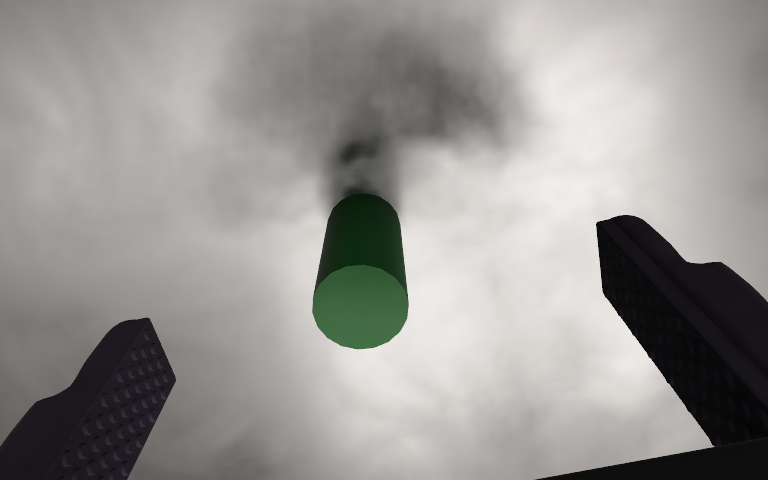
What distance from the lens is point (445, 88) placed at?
18.9cm

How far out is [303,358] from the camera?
0.228 m

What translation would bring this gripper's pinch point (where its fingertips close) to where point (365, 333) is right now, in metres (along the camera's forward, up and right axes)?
(0.008, -0.009, -0.003)

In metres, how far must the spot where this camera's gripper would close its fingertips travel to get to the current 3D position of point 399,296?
0.007

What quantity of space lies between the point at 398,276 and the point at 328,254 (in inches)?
0.87

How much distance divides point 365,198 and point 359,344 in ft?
0.181

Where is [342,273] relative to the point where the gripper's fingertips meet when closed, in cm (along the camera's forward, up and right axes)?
(0.1, 0.8, -0.8)

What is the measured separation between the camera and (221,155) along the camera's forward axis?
19.7cm

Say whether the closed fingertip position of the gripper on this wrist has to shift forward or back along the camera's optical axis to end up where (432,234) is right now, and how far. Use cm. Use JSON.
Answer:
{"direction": "forward", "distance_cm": 5.7}

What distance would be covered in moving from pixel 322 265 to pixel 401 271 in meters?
0.021

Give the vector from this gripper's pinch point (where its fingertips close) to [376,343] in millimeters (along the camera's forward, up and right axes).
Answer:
(9, -11, 0)

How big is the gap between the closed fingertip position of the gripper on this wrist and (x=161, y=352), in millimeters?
56

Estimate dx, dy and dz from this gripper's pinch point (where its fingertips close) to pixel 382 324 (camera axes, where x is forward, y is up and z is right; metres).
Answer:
(0.007, -0.006, 0.002)

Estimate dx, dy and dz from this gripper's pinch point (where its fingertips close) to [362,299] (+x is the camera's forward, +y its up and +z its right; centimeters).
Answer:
(0.4, 0.1, -0.3)

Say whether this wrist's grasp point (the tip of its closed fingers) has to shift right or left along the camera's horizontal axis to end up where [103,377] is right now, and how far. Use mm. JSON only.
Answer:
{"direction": "left", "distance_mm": 57}

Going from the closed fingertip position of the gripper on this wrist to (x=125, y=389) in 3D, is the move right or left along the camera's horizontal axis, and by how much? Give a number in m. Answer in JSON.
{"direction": "left", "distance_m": 0.055}

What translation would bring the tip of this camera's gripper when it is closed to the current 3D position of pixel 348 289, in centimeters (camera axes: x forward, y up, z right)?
(0.3, 0.3, -0.7)

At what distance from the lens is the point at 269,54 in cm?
18.5

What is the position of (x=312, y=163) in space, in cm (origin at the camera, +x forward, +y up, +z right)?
(19.8, 2.5, -2.3)

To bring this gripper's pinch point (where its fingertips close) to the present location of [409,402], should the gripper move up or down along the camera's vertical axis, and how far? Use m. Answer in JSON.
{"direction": "down", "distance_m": 0.047}
